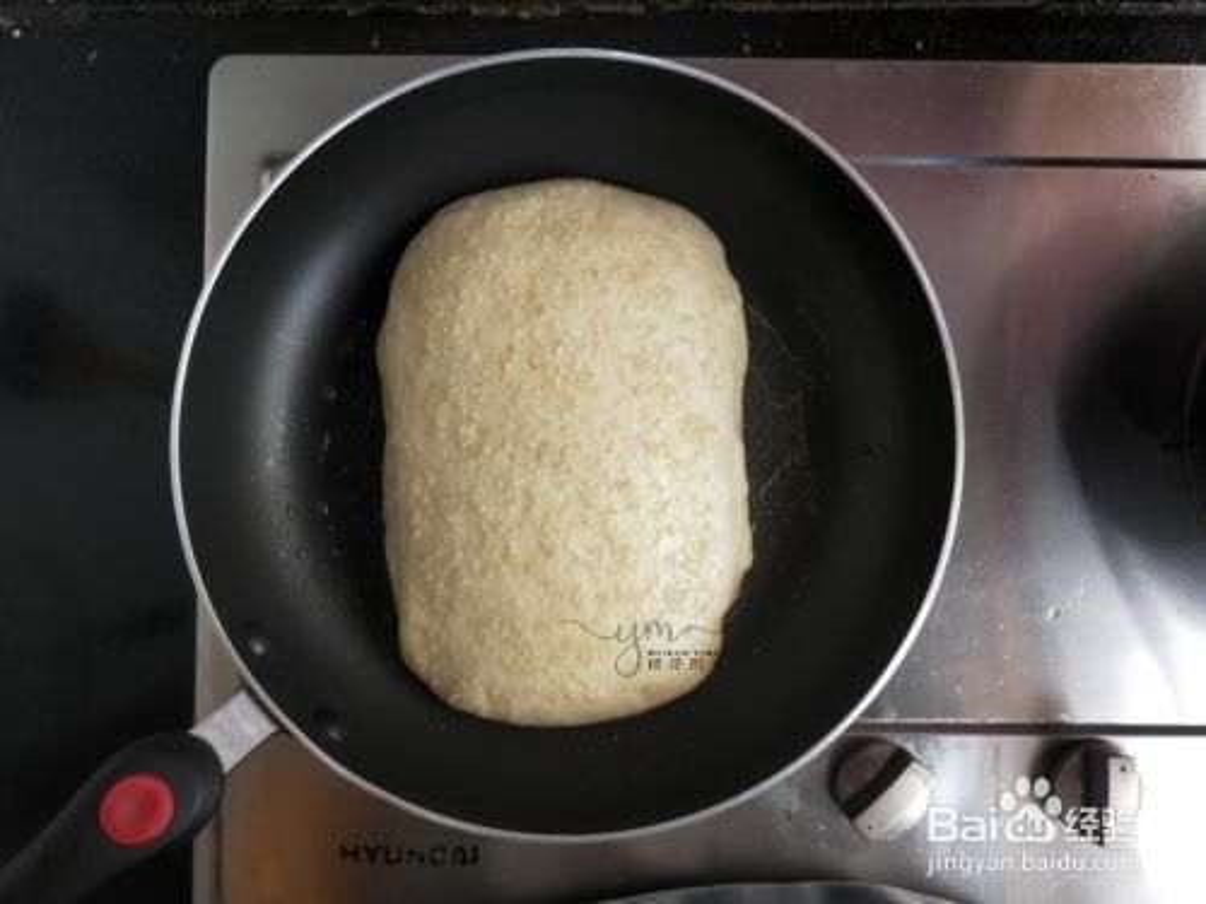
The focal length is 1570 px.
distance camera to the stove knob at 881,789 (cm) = 61.1
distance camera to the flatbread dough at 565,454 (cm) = 58.4
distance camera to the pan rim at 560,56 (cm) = 58.5
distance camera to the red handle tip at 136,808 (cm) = 52.4
